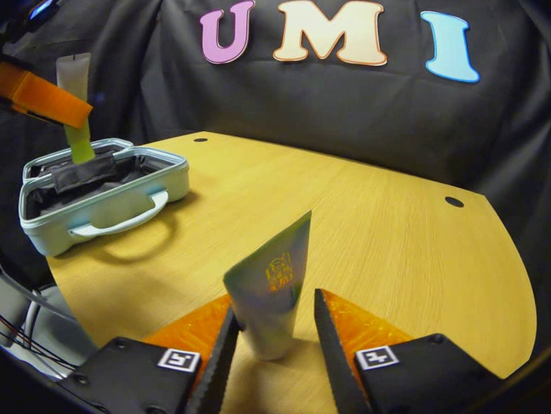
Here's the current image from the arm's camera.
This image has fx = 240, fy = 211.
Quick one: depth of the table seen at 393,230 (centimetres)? Approx. 36 cm
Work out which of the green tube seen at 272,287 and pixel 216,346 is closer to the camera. Pixel 216,346
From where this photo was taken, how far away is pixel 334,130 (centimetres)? Approx. 68 cm
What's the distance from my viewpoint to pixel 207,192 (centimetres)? Approx. 46 cm
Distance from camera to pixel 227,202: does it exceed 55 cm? No
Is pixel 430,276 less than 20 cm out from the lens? No
